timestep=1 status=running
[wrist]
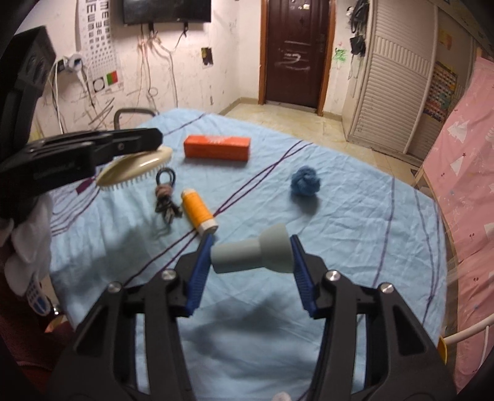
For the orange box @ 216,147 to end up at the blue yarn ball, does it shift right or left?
Right
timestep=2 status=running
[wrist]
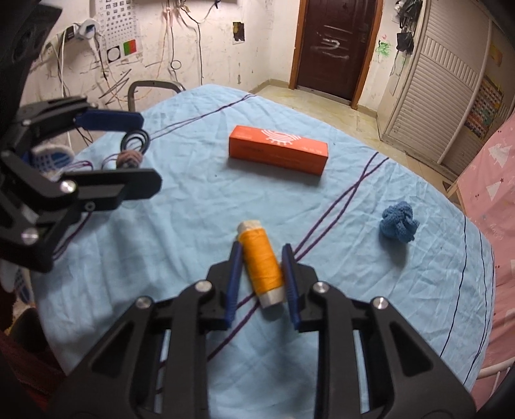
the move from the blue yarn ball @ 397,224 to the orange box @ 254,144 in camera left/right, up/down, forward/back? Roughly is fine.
Left 111 mm / up 68 mm / forward 43 mm
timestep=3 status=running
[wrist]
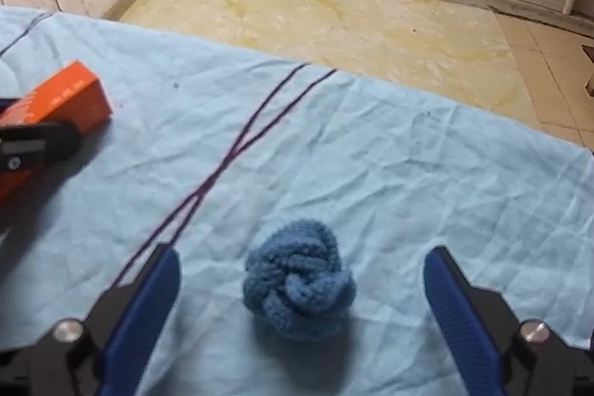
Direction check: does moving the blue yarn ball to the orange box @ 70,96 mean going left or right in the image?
Left
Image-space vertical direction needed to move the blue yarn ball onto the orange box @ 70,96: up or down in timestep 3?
Up
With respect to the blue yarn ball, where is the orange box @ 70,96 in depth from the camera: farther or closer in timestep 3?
Farther
